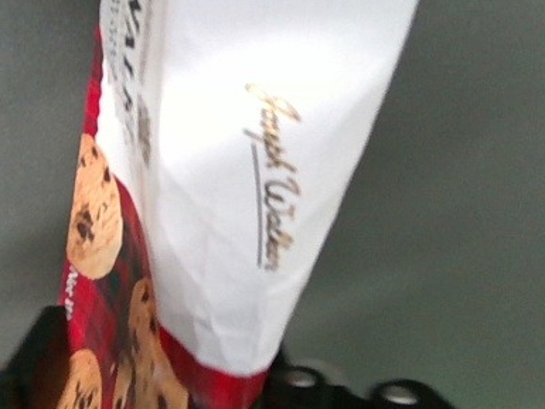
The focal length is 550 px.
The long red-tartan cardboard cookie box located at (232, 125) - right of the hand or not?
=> yes
